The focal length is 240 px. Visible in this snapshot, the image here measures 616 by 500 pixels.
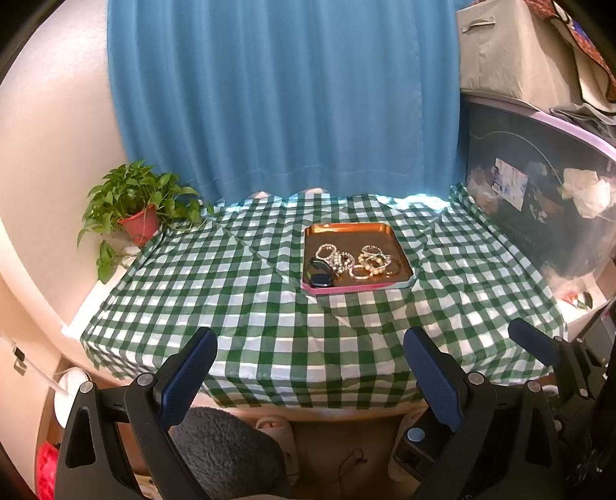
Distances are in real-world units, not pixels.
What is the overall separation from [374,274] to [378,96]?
53.4cm

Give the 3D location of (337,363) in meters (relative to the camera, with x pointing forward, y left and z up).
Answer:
(0.365, -0.049, -0.189)

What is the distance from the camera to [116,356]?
379 millimetres

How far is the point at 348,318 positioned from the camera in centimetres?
44.0

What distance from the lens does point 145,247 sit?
0.648m

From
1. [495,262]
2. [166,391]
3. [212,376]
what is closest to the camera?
[166,391]

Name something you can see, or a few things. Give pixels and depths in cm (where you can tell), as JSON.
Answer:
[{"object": "large storage bin", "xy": [540, 200]}, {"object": "potted plant", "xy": [134, 204], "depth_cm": 61.9}, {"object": "dark round case", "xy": [318, 274], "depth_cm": 52.0}, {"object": "copper tray", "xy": [348, 230], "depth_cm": 68.3}, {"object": "green checked cloth", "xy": [231, 285], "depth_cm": 53.7}, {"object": "blue curtain", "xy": [285, 96], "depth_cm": 64.3}]

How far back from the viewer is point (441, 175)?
0.717 m

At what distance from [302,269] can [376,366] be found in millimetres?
285

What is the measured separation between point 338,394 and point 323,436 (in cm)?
42.6

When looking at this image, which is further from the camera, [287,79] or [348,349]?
[287,79]

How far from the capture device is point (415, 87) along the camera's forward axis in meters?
0.559

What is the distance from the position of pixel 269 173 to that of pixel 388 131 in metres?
0.435

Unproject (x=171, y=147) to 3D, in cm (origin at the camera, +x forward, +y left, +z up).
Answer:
(71.6, 50.0, 38.3)

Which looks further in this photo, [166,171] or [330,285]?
[166,171]

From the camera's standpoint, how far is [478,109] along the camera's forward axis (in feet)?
1.744

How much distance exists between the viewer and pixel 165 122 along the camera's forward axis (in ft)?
2.145

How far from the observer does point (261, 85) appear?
614 mm
